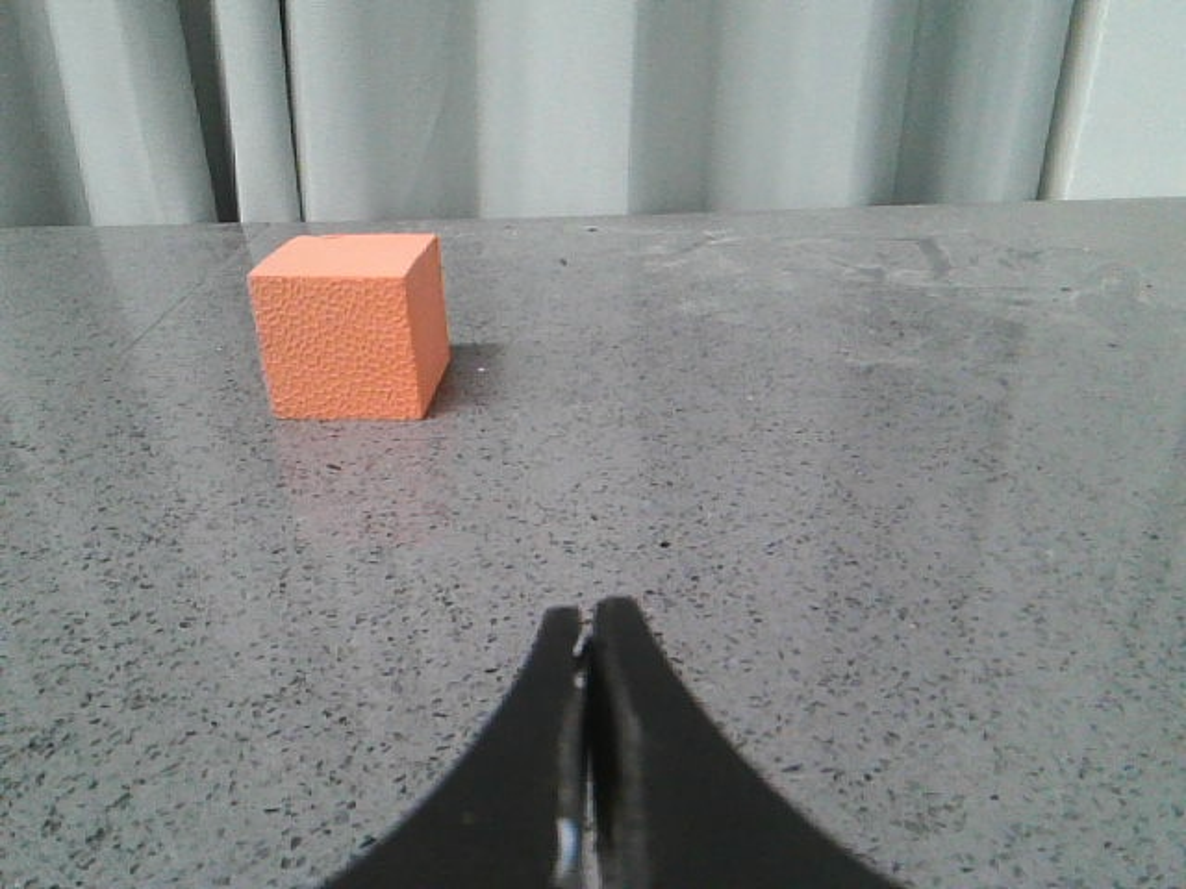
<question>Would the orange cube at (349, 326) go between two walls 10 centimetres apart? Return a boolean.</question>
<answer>true</answer>
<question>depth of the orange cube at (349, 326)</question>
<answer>34.5 centimetres</answer>
